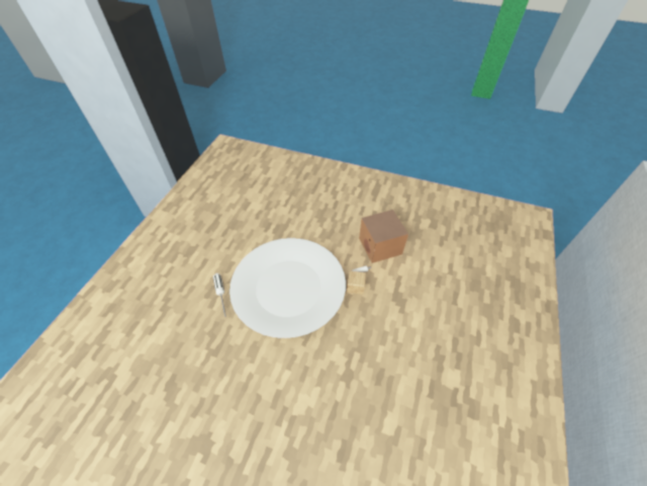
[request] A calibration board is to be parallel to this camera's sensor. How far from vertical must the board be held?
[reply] About 52°.
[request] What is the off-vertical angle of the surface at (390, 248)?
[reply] About 0°.
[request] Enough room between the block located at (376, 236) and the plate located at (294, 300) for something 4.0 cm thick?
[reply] Yes.
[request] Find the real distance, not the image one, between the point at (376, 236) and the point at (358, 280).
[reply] About 10.4 cm.
